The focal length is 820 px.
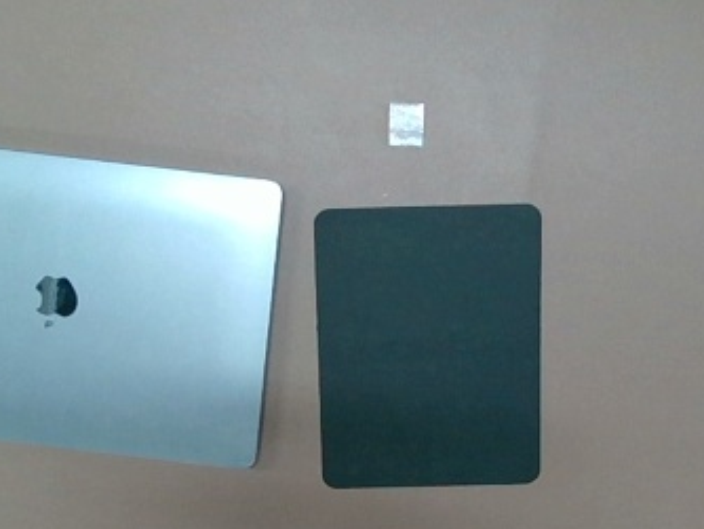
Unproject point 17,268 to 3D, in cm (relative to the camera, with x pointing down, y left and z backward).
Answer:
(0.4, 23.9, -58.5)

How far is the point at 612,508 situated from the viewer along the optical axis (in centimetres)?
60.3

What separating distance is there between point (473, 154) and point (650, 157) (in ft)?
0.417

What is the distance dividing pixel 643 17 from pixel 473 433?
1.047 feet

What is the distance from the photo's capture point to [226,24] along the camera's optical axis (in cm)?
59.0

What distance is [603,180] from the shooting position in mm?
593

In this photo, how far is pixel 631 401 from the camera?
60.0 centimetres

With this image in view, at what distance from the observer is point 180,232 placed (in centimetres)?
58.4

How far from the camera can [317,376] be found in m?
0.599

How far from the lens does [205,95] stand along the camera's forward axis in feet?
1.943

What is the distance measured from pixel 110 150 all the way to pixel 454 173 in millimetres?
246

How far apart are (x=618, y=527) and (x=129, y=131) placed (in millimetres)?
466

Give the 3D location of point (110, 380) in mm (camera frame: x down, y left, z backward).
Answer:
(85, 175, -589)

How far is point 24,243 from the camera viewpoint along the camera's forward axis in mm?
584

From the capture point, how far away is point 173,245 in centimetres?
58.4

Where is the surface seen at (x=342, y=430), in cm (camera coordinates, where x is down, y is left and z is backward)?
(12.4, 0.7, -60.1)

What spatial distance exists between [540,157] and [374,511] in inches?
11.33

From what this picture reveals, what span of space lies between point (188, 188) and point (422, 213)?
0.167 m
